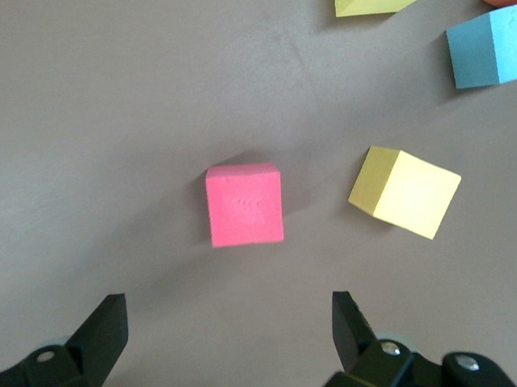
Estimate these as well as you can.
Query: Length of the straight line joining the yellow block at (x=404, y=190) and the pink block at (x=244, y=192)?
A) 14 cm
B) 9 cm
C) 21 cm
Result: A)
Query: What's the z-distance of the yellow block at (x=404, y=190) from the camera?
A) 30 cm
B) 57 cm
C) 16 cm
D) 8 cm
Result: A)
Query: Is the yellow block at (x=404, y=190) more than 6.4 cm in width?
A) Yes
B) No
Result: A)
